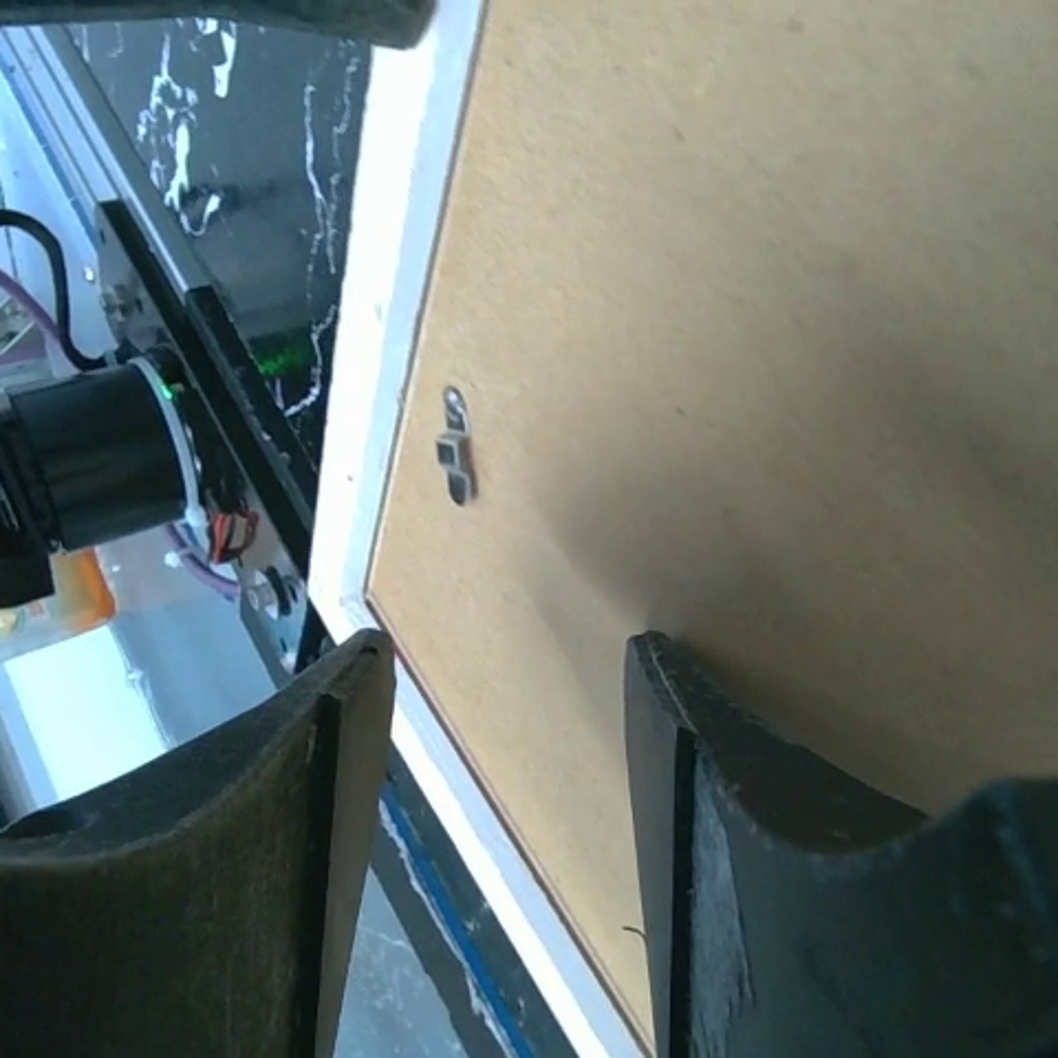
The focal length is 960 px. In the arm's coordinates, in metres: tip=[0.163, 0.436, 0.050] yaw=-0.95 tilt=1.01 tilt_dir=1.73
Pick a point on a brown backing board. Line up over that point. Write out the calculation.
Brown backing board: pixel (957, 320)
Spot straight below the gripper: (609, 608)
Error right in the picture ≈ 0.051 m
Error up in the picture ≈ 0.059 m
Picture right, in the arm's axes = (cos(yaw), sin(yaw)) = (cos(-0.95), sin(-0.95)) = (0.582, -0.813)
Picture up, in the arm's axes = (-sin(yaw), cos(yaw)) = (0.813, 0.582)
Move = error right × picture right + error up × picture up = 0.051 × (0.582, -0.813) + 0.059 × (0.813, 0.582) = (0.078, -0.007) m
Target = tip + move = (0.163, 0.436) + (0.078, -0.007) = (0.241, 0.429) m
Distance to move = √(0.078² + (-0.007)²) = 0.078 m
Already lined up (within 0.02 m)? 0.078 ≥ 0.02, so no
